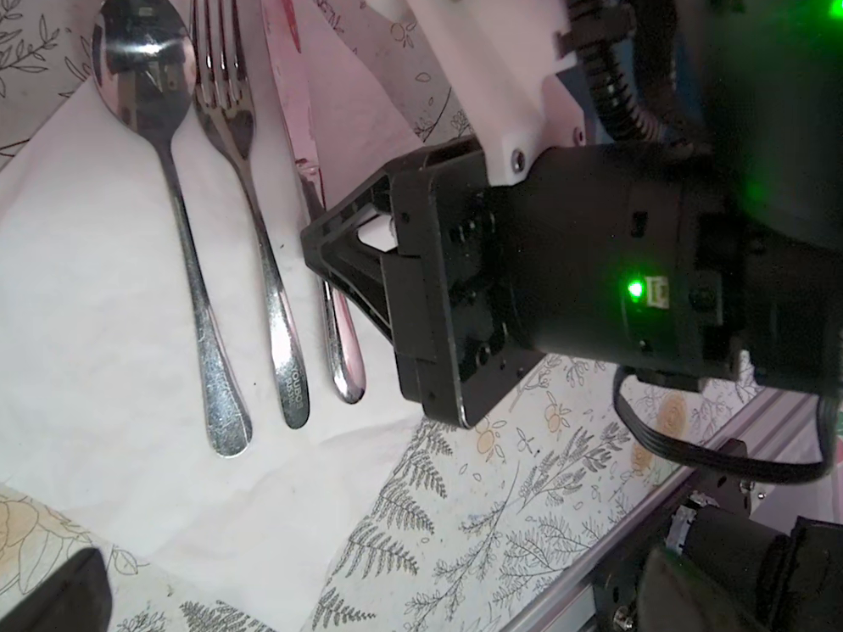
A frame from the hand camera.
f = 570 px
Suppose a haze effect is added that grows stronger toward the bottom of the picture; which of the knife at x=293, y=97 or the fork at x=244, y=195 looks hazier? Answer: the fork
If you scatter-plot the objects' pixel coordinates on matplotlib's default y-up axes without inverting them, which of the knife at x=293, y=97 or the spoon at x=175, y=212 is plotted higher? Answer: the spoon
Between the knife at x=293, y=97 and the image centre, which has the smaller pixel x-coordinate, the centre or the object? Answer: the object
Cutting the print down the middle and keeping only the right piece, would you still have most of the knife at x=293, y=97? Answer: no
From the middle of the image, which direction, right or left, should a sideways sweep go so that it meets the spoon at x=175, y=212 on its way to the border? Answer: left
